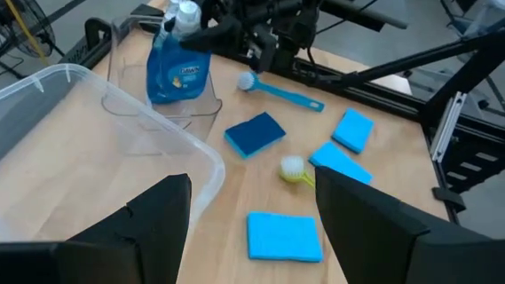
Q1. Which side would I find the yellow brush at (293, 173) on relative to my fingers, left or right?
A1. right

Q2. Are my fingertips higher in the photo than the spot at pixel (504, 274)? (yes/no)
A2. yes

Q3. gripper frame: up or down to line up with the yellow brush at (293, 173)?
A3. down

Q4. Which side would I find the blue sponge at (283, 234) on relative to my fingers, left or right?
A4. right

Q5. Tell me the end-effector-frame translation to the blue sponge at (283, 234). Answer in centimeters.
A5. 7.5 centimeters to the right, 22.8 centimeters down, 23.6 centimeters forward

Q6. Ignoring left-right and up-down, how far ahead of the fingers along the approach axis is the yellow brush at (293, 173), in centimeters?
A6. 32.1 centimeters

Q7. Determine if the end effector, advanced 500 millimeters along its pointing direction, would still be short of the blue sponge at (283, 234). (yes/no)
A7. no

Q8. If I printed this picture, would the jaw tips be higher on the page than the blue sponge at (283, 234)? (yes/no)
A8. yes

